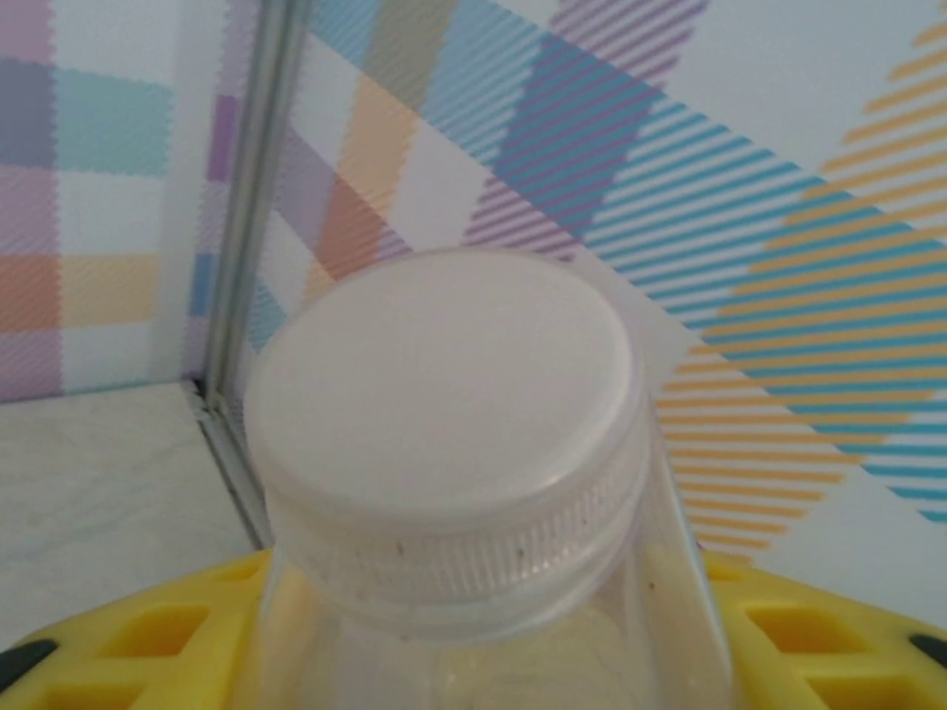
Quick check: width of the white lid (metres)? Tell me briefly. A grasp on the white lid requires a jaw opening of about 0.044 meters.
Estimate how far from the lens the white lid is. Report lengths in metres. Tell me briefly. Measured from the camera, the white lid is 0.065 meters away.
